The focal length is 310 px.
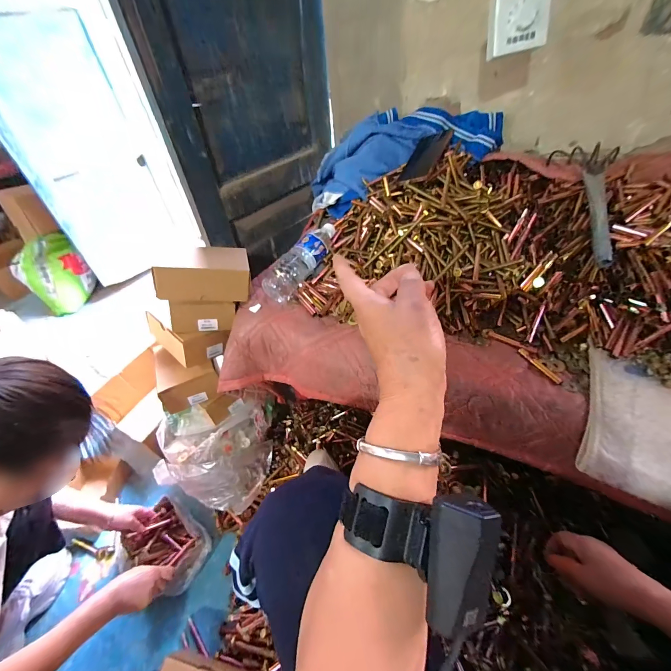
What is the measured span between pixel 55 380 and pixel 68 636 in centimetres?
43.2

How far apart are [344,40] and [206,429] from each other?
97.8 centimetres

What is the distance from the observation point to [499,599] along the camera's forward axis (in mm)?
468

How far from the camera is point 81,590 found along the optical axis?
0.71 m

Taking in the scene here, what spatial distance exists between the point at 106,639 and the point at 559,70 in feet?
4.81

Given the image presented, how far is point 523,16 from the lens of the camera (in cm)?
48.9

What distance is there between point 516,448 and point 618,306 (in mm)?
299

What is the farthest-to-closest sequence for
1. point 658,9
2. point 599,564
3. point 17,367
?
point 658,9, point 17,367, point 599,564

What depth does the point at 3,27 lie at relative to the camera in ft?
3.06

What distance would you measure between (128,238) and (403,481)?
166.7cm

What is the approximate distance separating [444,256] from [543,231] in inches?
7.05

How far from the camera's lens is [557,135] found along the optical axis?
66.0cm

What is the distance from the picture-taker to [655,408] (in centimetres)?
42.9

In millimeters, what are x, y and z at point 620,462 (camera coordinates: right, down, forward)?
(364, 162, 395)

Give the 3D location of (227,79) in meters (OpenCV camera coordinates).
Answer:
(-0.241, -0.568, 0.686)

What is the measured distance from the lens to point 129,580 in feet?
1.90

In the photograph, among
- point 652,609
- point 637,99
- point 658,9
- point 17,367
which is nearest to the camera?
point 652,609

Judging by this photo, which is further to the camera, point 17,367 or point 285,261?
point 285,261

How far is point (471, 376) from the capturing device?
51.0cm

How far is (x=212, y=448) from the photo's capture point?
2.422ft

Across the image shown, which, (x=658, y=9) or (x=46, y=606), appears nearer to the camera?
(x=658, y=9)

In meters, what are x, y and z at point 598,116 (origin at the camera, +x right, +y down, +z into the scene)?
(0.522, -0.435, 0.612)

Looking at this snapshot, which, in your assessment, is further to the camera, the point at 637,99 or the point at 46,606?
the point at 46,606
